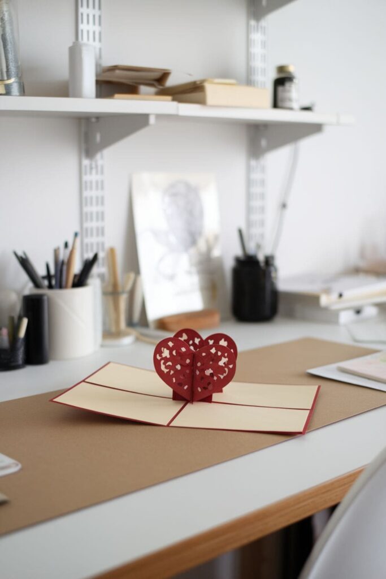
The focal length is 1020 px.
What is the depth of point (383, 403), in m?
1.250
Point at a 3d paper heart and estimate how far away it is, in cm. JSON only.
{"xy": [195, 364], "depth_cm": 124.0}
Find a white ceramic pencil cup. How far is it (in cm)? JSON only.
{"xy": [70, 322], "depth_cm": 143.7}
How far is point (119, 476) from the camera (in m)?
1.070
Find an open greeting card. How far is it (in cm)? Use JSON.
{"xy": [193, 389], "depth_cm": 124.1}
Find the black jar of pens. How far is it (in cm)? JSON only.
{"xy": [254, 289], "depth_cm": 169.2}
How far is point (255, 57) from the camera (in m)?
1.768
